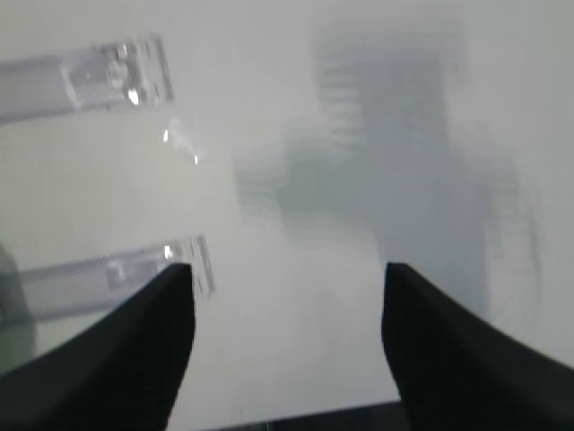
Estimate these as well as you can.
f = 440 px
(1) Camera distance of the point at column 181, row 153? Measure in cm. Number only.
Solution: 25.9
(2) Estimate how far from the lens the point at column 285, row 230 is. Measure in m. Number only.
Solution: 0.270
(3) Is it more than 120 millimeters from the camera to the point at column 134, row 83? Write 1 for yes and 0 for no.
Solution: 1
